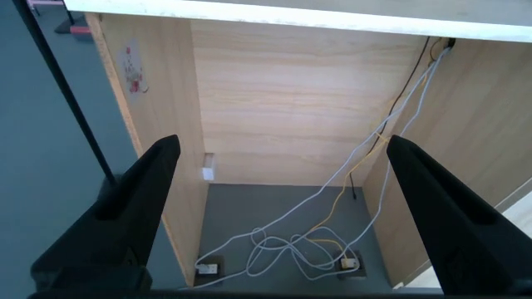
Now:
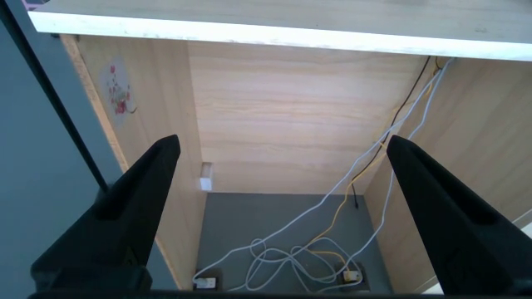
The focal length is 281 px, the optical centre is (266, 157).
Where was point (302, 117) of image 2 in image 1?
[302, 108]
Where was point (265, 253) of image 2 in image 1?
[265, 241]
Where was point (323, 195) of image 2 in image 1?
[322, 186]
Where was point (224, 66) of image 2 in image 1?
[227, 57]
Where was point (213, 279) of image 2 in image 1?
[214, 265]
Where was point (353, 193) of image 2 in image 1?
[351, 185]
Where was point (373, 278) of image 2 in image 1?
[370, 265]
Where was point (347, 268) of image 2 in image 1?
[344, 256]
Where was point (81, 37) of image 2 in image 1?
[103, 17]
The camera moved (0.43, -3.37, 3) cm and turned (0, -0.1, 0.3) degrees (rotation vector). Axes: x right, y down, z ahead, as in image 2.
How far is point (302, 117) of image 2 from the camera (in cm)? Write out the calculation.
In image 1: (302, 108)
Lens distortion: small
Without the rotation = (302, 108) rotated by (0, 0.1, -0.3) degrees = (302, 108)
Parallax in y = 108 − 117 = -9 px, too small to triangulate
Depth ≈ 87.8 cm
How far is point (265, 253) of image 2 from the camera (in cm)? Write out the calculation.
In image 1: (265, 241)
Lens distortion: small
Without the rotation = (265, 241) rotated by (0, 0.1, -0.3) degrees = (266, 241)
Parallax in y = 241 − 253 = -12 px
Pixels from centre = 241 − 157 = 84 px
Depth = (focal length × move down − pixels from centre × move ahead) ÷ parallax = (281 × (-3.37) − 84 × 3) ÷ (-12) = (-946.97 − 252) ÷ (-12) = -1198.97 ÷ (-12) = 99.9 cm
